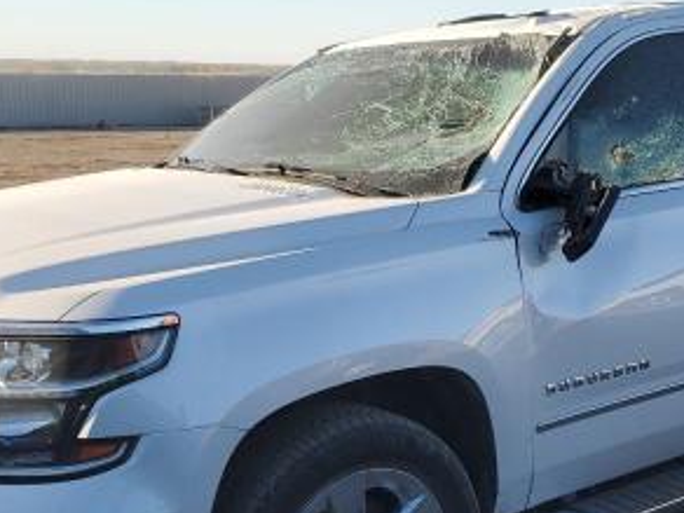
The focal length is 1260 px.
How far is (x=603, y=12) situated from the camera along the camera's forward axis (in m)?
4.30

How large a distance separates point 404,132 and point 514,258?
0.76 meters

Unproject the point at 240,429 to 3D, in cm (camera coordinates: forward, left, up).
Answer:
(300, 24, -41)

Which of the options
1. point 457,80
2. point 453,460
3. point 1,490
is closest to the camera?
point 1,490

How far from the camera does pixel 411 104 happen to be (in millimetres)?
4314

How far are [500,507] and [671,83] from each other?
5.15ft

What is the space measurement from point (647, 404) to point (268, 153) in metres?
1.57

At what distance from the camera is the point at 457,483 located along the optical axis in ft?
11.3

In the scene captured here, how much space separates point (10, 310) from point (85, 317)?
192 mm

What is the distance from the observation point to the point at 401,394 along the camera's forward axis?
358 centimetres

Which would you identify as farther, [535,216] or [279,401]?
[535,216]

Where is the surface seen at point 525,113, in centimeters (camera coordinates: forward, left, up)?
(384, -56, 43)

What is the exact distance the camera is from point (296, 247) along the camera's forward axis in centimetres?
327

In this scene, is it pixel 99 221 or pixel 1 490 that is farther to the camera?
pixel 99 221

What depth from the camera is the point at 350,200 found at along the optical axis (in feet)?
12.0

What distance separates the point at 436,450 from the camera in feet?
11.1

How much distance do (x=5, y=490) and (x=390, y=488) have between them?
1.02 m

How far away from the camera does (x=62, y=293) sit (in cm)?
298

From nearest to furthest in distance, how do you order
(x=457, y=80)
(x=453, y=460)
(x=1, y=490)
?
1. (x=1, y=490)
2. (x=453, y=460)
3. (x=457, y=80)

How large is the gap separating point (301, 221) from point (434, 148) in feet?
2.44

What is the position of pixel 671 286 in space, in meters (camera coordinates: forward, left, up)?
(3.95, -1.04, -0.10)

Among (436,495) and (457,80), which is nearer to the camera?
(436,495)

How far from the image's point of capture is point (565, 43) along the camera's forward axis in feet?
13.3
